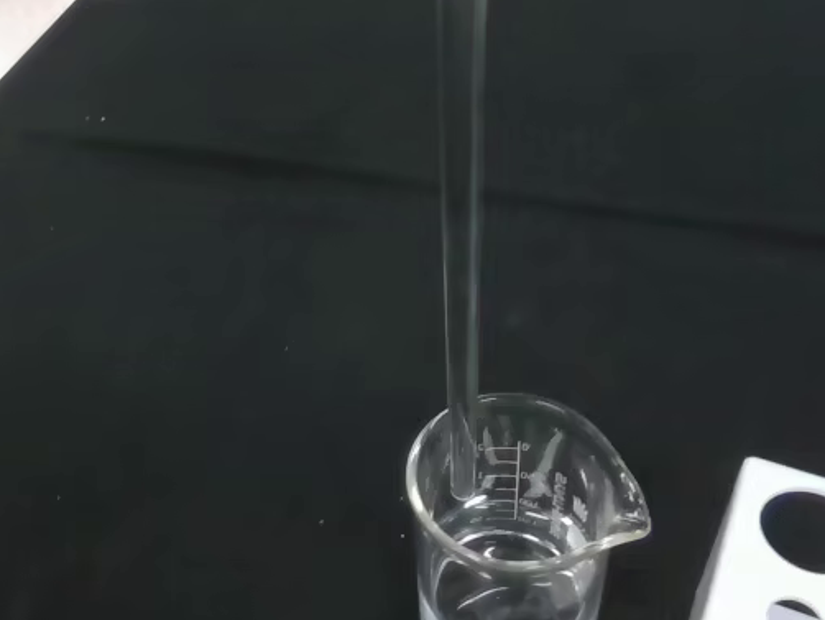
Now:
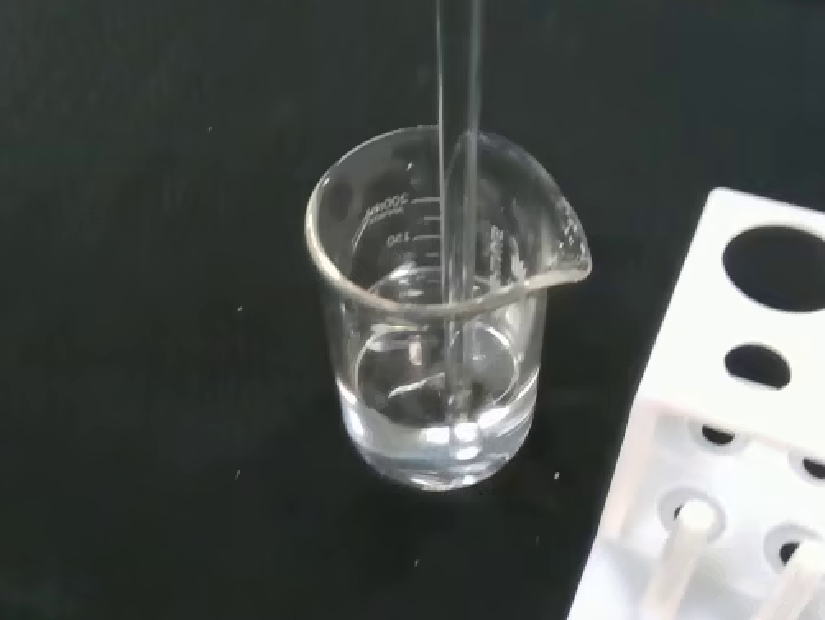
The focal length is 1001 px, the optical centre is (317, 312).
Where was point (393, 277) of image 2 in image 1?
[471, 504]
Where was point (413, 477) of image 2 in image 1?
out of view
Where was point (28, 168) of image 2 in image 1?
[132, 378]
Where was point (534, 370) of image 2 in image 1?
[596, 607]
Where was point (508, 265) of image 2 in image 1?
[570, 504]
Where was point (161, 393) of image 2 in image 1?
[255, 598]
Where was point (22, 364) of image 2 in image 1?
[129, 565]
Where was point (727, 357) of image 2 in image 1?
[768, 610]
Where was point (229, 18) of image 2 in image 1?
[306, 244]
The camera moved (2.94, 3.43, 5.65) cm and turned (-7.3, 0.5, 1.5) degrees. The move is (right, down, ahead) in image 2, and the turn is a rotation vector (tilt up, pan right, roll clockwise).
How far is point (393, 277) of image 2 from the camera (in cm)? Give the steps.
Match in image 1: (471, 504)
Lens distortion: small
Without the rotation = (471, 504) rotated by (7.3, -0.5, -1.5) degrees = (463, 370)
Disparity in y = 370 − 277 = 93 px
Pixels from centre = 370 − 312 = 58 px
Depth = (focal length × move down − pixels from centre × move ahead) ÷ disparity = (1001 × 3.43 − 58 × 5.65) ÷ 93 = (3433.43 − 327.7) ÷ 93 = 3105.73 ÷ 93 = 33.4 cm
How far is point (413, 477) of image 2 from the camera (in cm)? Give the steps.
Match in image 1: out of view, so can't triangulate
Estimated depth ≈ 32.3 cm
